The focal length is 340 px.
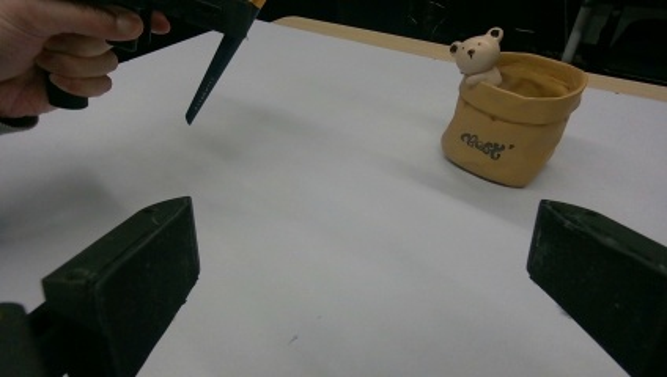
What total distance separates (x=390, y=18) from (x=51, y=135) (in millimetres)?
1507

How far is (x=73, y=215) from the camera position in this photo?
284 millimetres

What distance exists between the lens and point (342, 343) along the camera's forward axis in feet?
0.61

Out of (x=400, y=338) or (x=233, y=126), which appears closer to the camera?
(x=400, y=338)

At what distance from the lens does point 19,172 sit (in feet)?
1.11

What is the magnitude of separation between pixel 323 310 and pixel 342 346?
2.4cm

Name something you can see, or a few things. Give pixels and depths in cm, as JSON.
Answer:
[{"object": "holder", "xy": [512, 118], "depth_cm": 22.5}]

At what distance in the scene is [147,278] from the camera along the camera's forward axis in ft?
0.21

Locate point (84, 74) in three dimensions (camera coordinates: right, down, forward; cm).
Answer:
(-16.8, -7.7, 22.9)

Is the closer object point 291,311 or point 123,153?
point 291,311

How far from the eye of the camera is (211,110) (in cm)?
39.8

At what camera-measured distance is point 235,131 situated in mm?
360

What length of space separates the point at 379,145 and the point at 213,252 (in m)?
0.17

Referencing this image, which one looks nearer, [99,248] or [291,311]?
[99,248]

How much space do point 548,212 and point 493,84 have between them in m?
0.18

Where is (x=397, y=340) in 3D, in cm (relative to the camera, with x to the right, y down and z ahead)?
(3.5, 8.2, 18.4)

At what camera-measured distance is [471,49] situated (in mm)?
221

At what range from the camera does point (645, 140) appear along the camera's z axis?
11.28 inches
